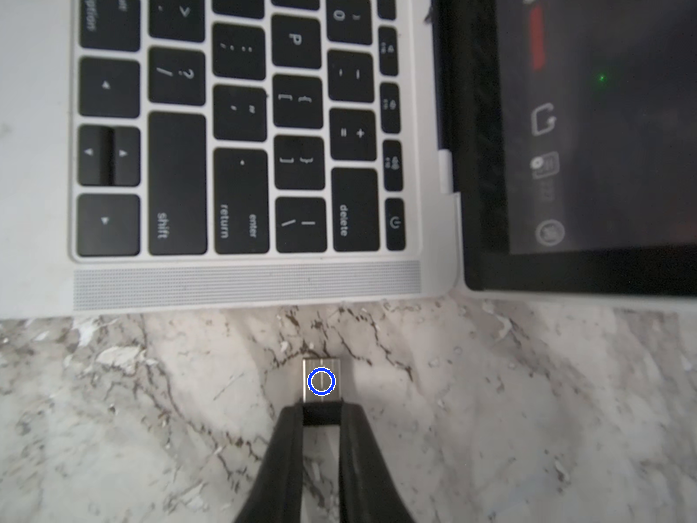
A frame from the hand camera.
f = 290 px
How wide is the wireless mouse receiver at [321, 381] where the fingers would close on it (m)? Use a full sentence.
A grasp on the wireless mouse receiver at [321, 381] requires a jaw opening of about 0.013 metres.
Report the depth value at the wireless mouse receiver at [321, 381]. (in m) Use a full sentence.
The distance from the camera to the wireless mouse receiver at [321, 381] is 0.099 metres.
